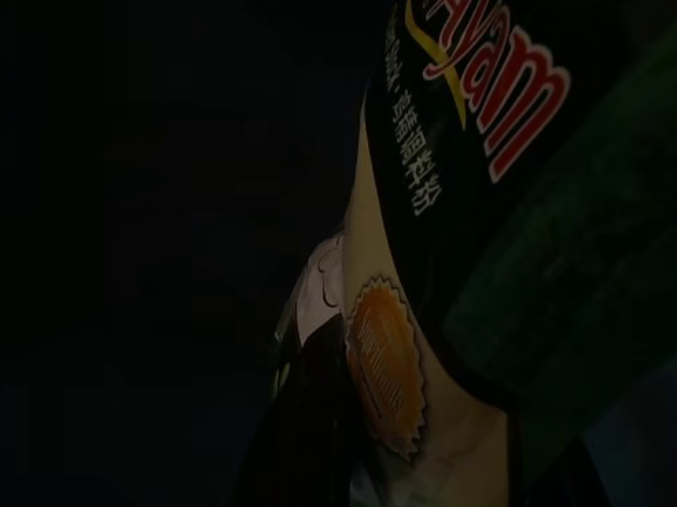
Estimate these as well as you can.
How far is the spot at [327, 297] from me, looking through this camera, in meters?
0.109 meters
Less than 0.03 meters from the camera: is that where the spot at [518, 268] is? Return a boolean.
false
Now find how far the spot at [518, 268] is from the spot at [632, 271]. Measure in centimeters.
1.3 centimeters
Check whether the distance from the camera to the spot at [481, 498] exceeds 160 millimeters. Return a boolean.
false
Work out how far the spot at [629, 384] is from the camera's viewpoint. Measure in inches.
2.4 inches
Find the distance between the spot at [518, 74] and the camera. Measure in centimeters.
6.7 centimeters
